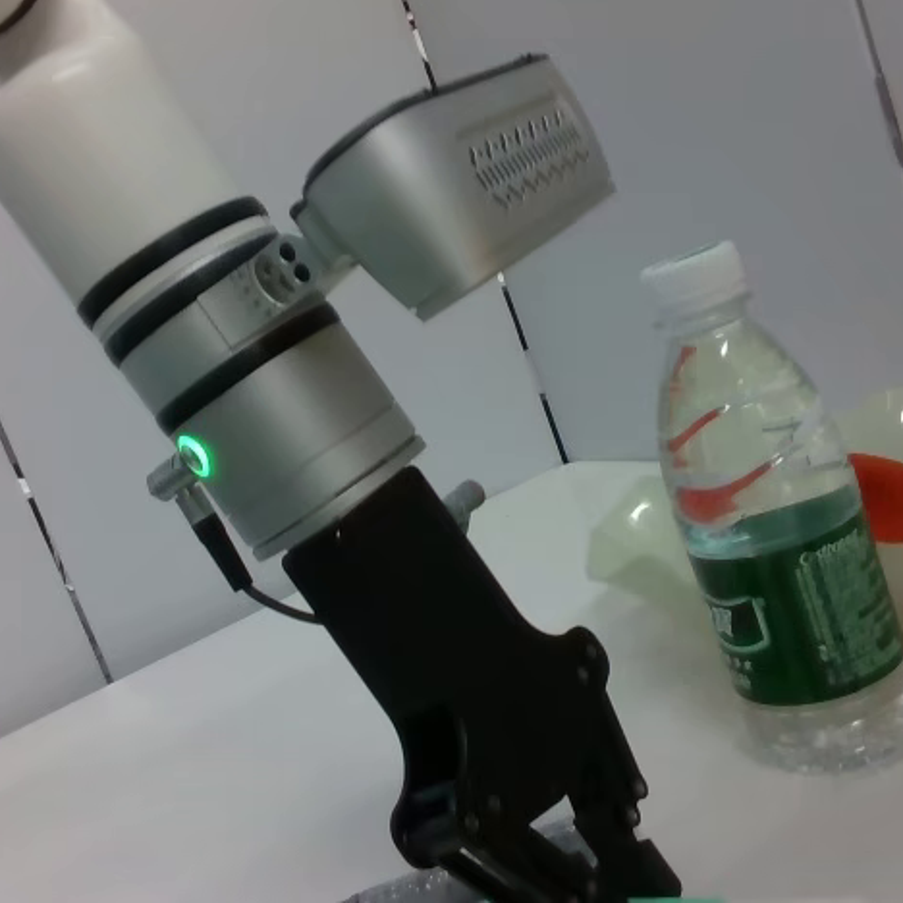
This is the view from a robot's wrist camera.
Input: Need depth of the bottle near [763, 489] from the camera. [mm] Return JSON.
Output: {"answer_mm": 371}
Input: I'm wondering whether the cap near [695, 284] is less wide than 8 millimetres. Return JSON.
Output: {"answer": false}
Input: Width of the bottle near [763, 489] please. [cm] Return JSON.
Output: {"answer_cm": 5.7}
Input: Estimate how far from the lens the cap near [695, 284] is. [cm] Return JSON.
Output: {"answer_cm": 36.7}
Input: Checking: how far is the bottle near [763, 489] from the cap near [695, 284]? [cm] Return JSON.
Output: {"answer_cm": 6.8}
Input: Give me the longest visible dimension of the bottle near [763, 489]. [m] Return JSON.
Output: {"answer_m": 0.177}
